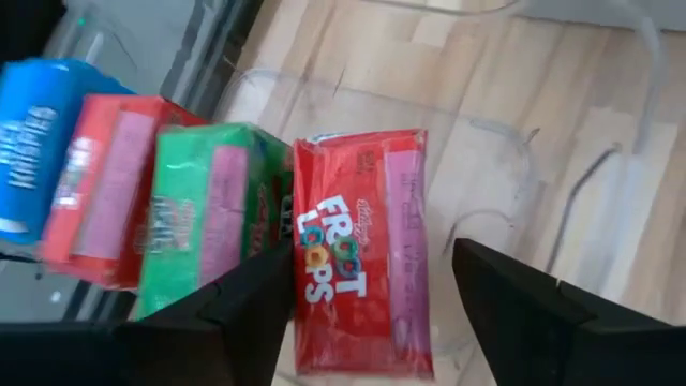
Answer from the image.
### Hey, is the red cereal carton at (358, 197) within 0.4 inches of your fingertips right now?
Nope.

